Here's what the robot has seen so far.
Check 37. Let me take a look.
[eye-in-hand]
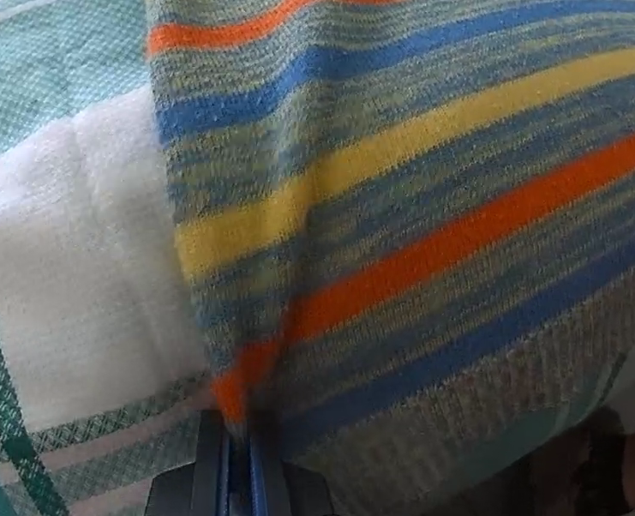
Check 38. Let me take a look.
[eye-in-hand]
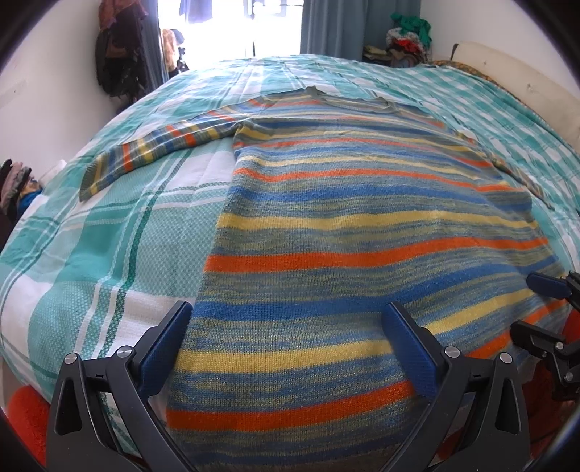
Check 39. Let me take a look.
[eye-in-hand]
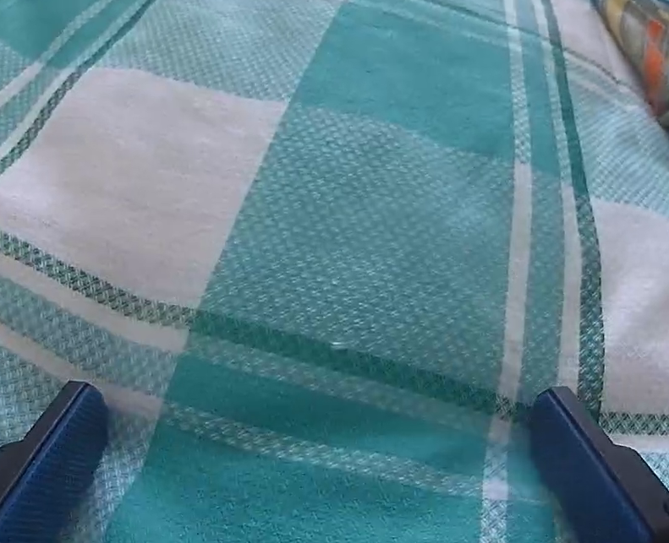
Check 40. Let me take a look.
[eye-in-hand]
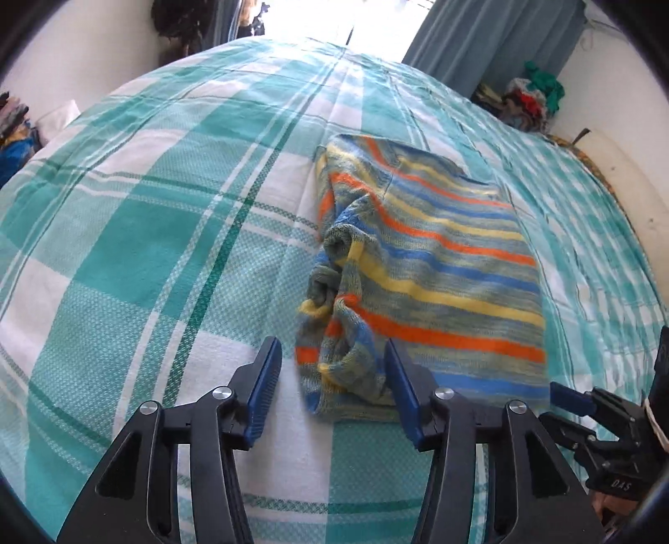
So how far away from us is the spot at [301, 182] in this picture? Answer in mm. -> 199
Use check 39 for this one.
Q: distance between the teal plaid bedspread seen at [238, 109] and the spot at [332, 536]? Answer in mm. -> 117
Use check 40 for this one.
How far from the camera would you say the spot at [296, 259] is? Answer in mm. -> 157
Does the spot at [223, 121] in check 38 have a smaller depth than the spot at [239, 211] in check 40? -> No.
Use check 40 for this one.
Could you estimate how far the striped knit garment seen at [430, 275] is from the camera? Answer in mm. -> 152
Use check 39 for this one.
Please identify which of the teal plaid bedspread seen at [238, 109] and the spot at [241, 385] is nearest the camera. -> spot at [241, 385]
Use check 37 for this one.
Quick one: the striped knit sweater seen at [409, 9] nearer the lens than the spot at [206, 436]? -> No.
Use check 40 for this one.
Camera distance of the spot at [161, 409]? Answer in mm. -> 63
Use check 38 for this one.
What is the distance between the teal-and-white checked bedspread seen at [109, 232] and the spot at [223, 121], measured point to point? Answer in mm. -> 228
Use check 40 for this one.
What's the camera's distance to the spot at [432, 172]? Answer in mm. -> 250
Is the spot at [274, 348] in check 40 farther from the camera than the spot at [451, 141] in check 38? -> No.
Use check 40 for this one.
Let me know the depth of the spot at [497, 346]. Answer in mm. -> 131
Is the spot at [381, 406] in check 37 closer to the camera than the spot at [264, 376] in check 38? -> No.
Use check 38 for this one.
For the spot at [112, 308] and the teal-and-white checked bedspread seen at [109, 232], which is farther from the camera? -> teal-and-white checked bedspread seen at [109, 232]
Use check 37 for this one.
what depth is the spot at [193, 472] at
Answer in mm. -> 88
